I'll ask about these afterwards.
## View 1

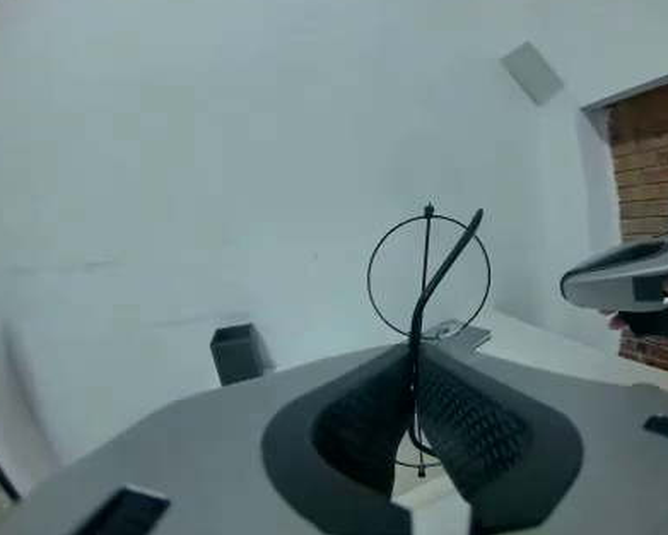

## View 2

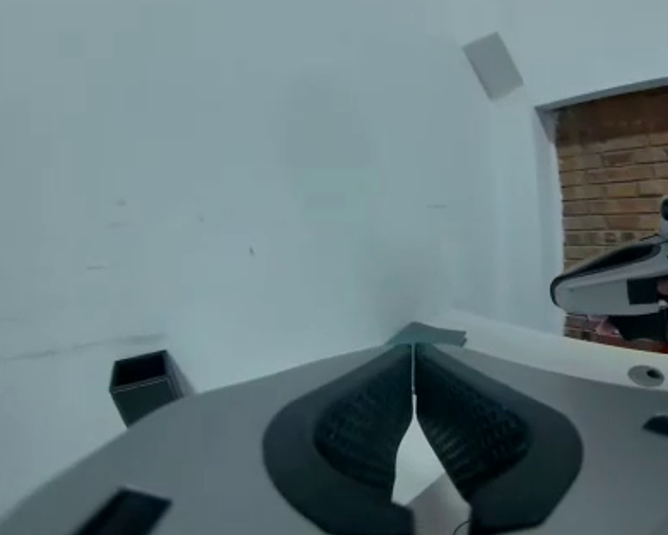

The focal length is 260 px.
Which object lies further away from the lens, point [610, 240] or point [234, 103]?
point [610, 240]
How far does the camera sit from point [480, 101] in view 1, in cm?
65.7
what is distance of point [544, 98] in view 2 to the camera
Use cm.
60.8
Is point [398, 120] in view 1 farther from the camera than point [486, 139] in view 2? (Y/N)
N
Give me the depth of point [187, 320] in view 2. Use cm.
45.6
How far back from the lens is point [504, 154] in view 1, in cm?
69.5
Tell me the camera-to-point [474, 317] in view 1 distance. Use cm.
74.7
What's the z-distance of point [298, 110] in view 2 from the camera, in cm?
47.3
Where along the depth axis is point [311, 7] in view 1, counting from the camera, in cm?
55.5
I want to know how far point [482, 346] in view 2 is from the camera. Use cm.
53.3
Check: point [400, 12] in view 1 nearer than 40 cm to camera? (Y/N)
N
